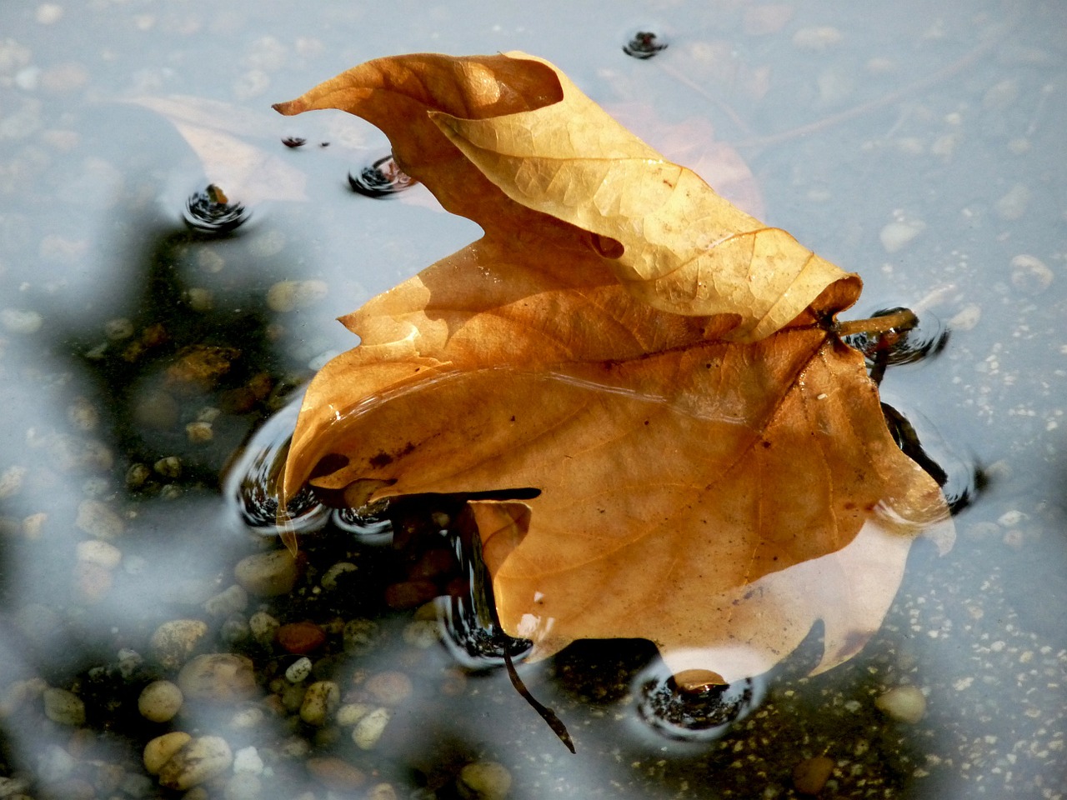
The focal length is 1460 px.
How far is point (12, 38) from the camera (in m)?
0.443
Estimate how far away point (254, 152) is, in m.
0.409
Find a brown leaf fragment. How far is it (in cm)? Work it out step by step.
Position in the image: (617, 384)
Edges: (323, 86), (862, 640)
Apparent size = √((862 − 323)² + (640 − 86)²) = 773 px
Physical size ≈ 16.1 cm
Depth = focal length × physical size / apparent size = 1460 × 16.1 / 773 = 30.4 cm
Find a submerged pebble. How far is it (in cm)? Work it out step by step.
Position in the image: (217, 678)
Edges: (178, 678), (255, 677)
Apparent size = √((255 − 178)² + (678 − 677)²) = 77 px
Physical size ≈ 1.7 cm
Depth = focal length × physical size / apparent size = 1460 × 1.7 / 77 = 32.2 cm
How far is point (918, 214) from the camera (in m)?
0.380
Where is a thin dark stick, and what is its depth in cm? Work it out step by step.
Position in the image: (538, 705)
Edges: (503, 650), (576, 751)
Apparent size = √((576 − 503)² + (751 − 650)²) = 125 px
Physical size ≈ 2.6 cm
Depth = focal length × physical size / apparent size = 1460 × 2.6 / 125 = 30.4 cm
